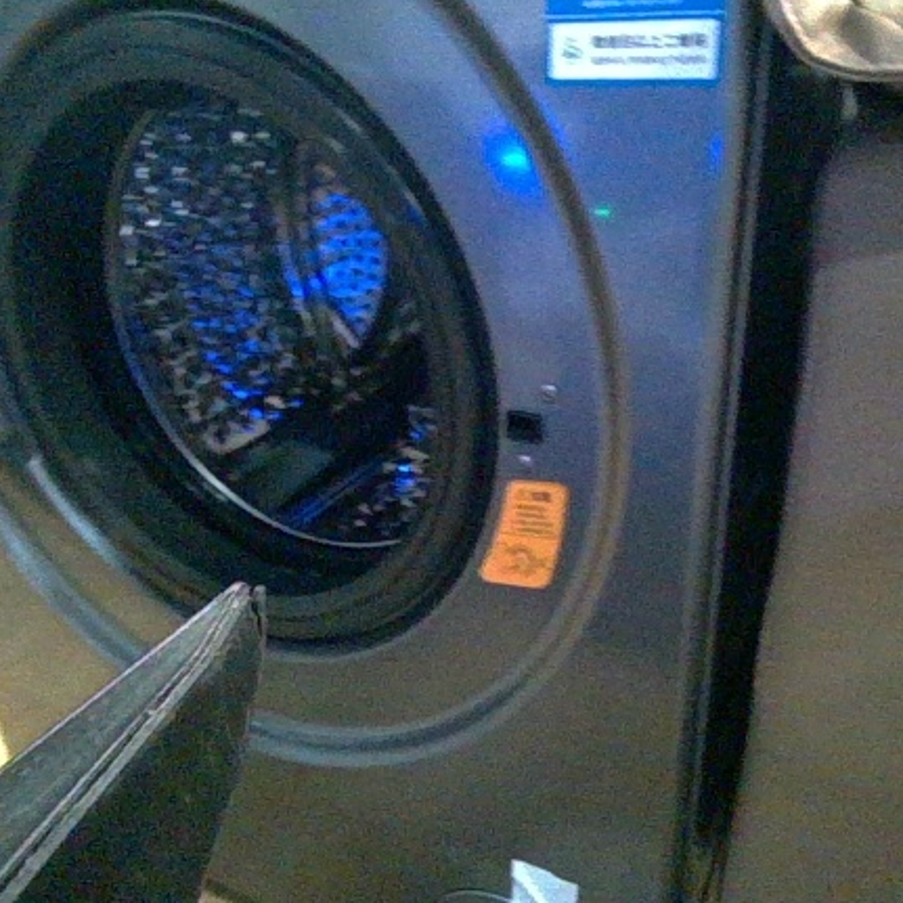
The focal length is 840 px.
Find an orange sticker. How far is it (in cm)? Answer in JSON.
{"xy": [526, 533], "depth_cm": 40.6}
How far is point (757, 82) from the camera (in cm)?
30.0
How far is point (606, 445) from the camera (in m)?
0.370
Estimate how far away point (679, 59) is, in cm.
29.5
